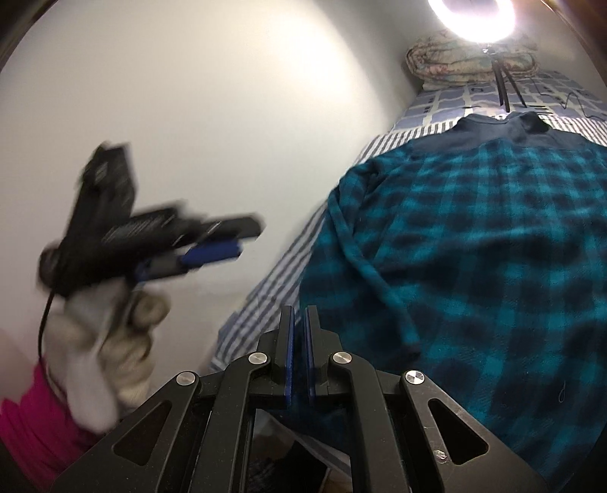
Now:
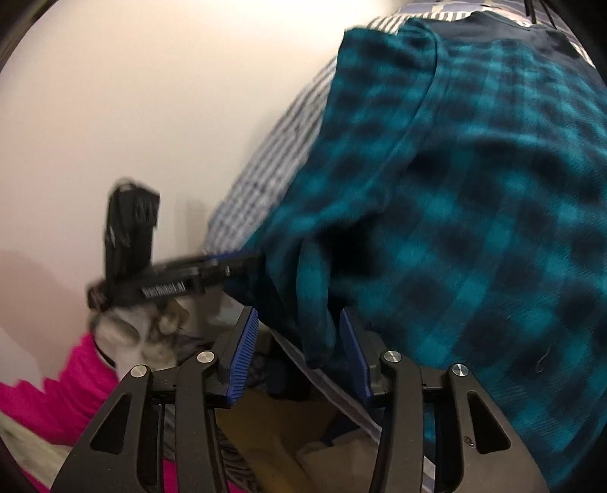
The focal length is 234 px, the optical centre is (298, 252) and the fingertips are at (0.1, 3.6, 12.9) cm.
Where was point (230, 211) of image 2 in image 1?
[246, 323]
